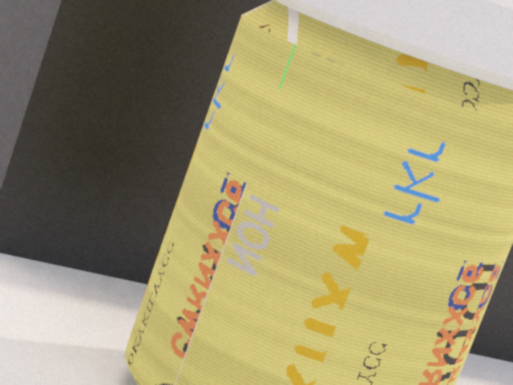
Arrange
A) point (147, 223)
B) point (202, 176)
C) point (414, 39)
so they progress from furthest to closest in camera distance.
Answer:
1. point (147, 223)
2. point (202, 176)
3. point (414, 39)

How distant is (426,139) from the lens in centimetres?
22.7

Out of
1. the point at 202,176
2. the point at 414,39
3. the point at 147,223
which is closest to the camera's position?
the point at 414,39

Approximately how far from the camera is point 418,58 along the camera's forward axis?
229 millimetres

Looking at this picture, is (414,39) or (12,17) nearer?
(414,39)

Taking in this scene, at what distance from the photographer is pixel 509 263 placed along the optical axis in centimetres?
37.8

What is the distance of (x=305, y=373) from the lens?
235 mm

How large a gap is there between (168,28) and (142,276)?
63mm

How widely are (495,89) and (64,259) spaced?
13.3cm

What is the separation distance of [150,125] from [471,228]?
0.111 meters

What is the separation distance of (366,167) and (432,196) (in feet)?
0.041

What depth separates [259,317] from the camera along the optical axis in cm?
23.6

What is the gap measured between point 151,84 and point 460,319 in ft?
0.361

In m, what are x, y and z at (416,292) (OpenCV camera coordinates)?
(0.028, 0.017, 0.235)

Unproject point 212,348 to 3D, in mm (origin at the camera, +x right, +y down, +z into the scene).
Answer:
(-8, 28, 240)

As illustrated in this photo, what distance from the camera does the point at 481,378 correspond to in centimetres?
36.1

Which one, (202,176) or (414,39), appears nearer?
(414,39)

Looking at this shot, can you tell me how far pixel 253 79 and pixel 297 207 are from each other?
25mm

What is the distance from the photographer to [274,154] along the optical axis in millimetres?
234

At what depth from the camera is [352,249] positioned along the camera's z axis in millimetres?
231

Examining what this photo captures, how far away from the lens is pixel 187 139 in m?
0.329

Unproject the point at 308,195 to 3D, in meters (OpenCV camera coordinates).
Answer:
(0.009, 0.000, 0.231)
